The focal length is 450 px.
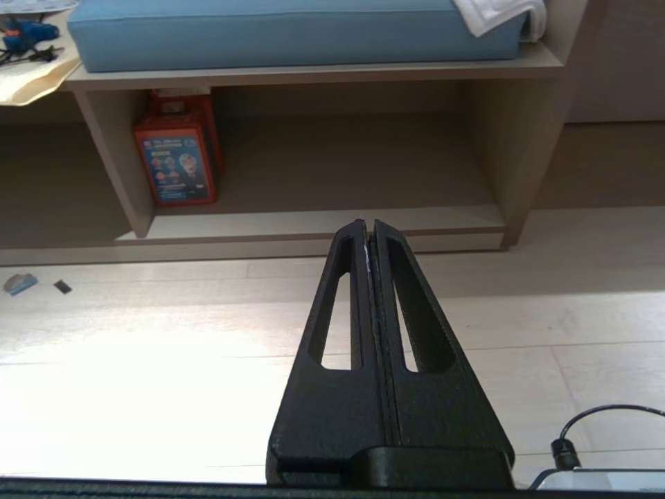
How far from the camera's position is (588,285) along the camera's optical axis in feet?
3.125

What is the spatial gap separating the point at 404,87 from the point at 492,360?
2.537 feet

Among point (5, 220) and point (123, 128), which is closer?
point (123, 128)

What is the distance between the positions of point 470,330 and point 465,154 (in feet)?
1.599

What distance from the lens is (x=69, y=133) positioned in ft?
4.026

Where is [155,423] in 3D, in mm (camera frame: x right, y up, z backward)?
(-296, -291, -748)

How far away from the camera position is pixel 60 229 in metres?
0.975

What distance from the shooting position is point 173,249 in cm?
97.3

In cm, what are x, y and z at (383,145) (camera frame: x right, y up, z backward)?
(13.2, 27.0, -117.7)

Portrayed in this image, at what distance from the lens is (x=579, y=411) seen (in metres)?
0.766

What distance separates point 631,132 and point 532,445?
107.0cm

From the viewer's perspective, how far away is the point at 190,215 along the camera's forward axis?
1001 millimetres

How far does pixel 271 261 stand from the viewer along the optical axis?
1.003 metres

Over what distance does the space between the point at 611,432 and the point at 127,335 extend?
0.876 metres

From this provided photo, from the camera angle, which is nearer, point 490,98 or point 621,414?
point 621,414

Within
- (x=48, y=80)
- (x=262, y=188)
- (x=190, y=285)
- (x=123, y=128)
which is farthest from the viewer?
(x=262, y=188)

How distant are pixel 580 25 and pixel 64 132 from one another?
1.234 meters

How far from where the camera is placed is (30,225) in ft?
3.224

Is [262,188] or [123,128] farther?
[262,188]

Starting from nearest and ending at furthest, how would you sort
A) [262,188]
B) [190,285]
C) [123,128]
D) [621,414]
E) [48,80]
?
[48,80]
[621,414]
[123,128]
[190,285]
[262,188]

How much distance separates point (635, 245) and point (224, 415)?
962mm

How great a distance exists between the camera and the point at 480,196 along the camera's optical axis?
3.404 ft

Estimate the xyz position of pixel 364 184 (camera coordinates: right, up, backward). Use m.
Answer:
(0.076, 0.154, -1.072)
